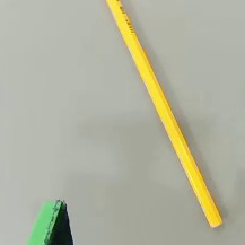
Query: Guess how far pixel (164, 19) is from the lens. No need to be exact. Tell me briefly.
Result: Maybe 24 centimeters.
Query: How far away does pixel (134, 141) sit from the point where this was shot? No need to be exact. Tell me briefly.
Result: Looks like 24 centimeters.
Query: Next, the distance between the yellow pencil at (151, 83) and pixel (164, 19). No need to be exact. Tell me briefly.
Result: Just about 4 centimeters.
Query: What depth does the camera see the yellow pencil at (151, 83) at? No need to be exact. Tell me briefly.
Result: Close to 24 centimeters.
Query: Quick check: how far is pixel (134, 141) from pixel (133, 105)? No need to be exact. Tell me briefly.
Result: Just about 2 centimeters.
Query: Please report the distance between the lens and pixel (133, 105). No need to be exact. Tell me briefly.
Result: I'd estimate 24 centimeters.
